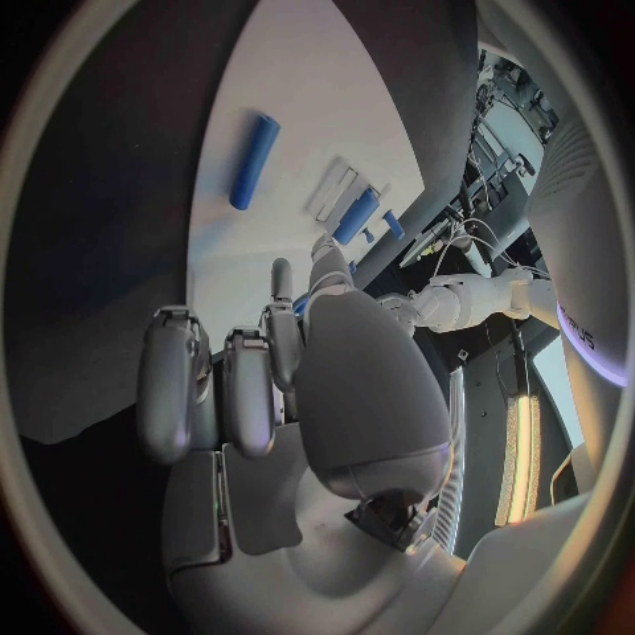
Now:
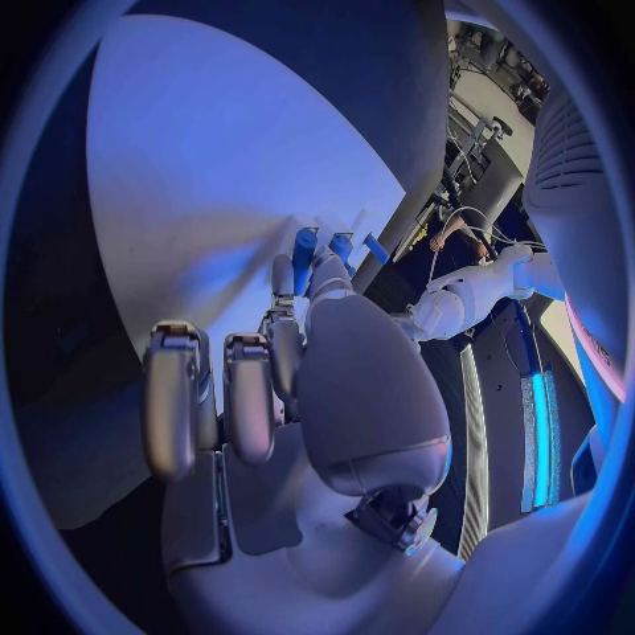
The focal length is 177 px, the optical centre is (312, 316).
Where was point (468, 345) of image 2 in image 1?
[460, 368]
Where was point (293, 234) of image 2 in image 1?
[339, 172]
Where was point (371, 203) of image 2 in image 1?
[396, 181]
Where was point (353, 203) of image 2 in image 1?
[384, 173]
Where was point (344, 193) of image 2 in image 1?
[379, 161]
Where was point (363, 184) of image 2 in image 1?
[394, 160]
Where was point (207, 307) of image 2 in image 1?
[260, 203]
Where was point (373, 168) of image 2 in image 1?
[404, 150]
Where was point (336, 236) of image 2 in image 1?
[369, 190]
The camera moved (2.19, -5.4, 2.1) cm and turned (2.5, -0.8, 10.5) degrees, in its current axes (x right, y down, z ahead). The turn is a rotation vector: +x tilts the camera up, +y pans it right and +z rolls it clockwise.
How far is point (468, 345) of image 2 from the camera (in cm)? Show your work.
In image 1: (460, 368)
Lens distortion: too large to triangulate
Estimated depth ≈ 217.3 cm
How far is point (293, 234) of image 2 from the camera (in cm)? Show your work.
In image 1: (339, 172)
Lens distortion: too large to triangulate
Estimated depth ≈ 12.4 cm
